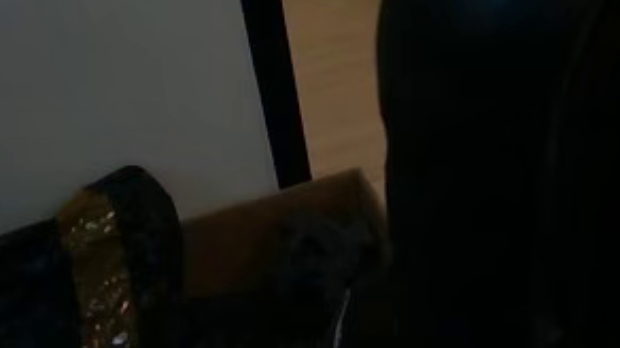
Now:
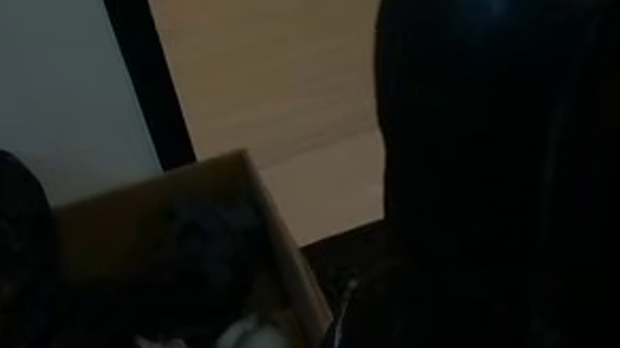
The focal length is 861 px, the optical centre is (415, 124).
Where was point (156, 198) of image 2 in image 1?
[272, 215]
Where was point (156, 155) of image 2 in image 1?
[274, 173]
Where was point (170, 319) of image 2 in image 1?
[286, 332]
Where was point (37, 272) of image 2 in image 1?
[170, 284]
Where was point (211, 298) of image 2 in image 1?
[328, 313]
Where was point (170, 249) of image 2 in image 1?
[288, 265]
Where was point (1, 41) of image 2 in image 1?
[146, 58]
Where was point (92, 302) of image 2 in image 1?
[225, 314]
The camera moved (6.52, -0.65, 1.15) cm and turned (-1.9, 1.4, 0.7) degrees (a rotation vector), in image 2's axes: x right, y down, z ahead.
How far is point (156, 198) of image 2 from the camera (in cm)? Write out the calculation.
In image 1: (272, 215)
Lens distortion: small
Corrected for the turn = (272, 215) rotated by (1.9, -1.4, -0.7) degrees = (252, 188)
Disparity in x = 252 - 156 = 96 px
Pixels from centre = 252 - 415 = -163 px
Depth = (focal length * move right - pixels from centre * move ahead) / disparity = (861 * 6.52 - (-163) * 1.15) / 96 = (5613.72 - (-187.45)) / 96 = 5801.17 / 96 = 60.4 cm
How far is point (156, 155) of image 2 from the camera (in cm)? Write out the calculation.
In image 1: (274, 173)
Lens distortion: small
Corrected for the turn = (274, 173) rotated by (1.9, -1.4, -0.7) degrees = (253, 146)
Disparity in x = 253 - 156 = 97 px
Pixels from centre = 253 - 415 = -162 px
Depth = (focal length * move right - pixels from centre * move ahead) / disparity = (861 * 6.52 - (-162) * 1.15) / 97 = (5613.72 - (-186.3)) / 97 = 5800.02 / 97 = 59.8 cm
